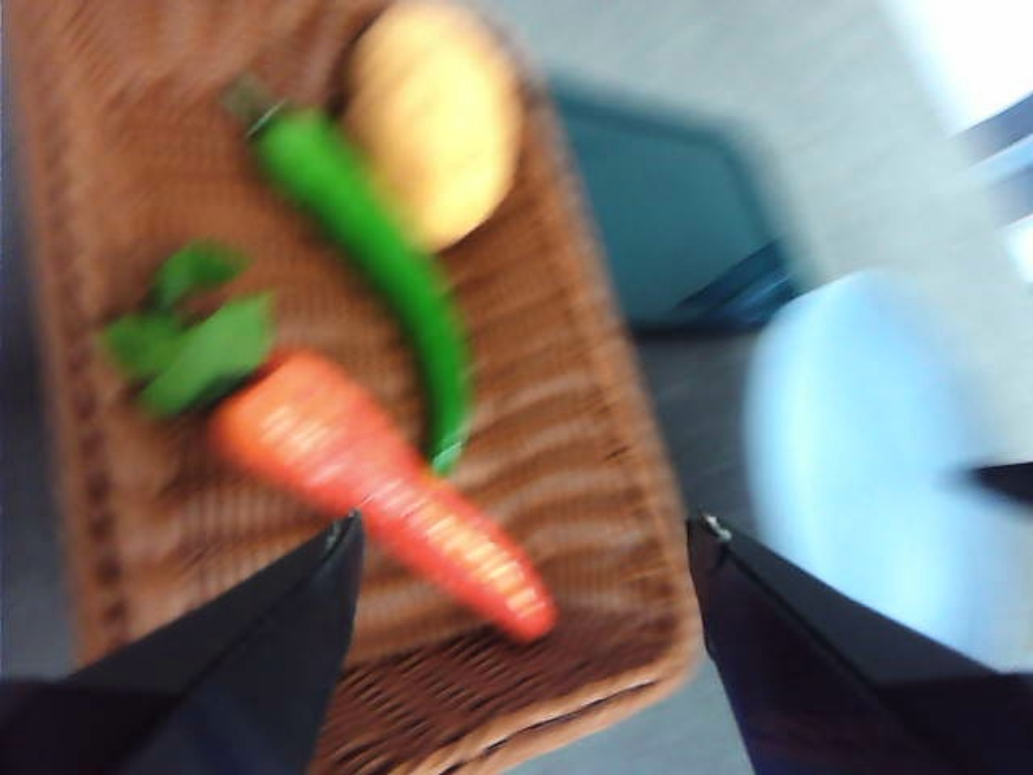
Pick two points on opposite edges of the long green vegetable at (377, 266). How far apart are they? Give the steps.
True span: about 13.7 cm
Opposite edges: (289, 110), (467, 423)
Span in pixels = sqrt((467 - 289)^2 + (423 - 110)^2) = 360 px
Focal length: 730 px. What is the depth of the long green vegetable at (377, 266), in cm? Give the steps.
Distance from the camera = focal length * true span / span in pixels = 730 * 13.7 / 360 = 27.8 cm
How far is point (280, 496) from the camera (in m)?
0.247
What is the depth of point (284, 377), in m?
0.227
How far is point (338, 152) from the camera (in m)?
0.281
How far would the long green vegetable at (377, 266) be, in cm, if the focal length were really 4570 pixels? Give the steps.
Distance from the camera = focal length * true span / span in pixels = 4570 * 13.7 / 360 = 173.9 cm
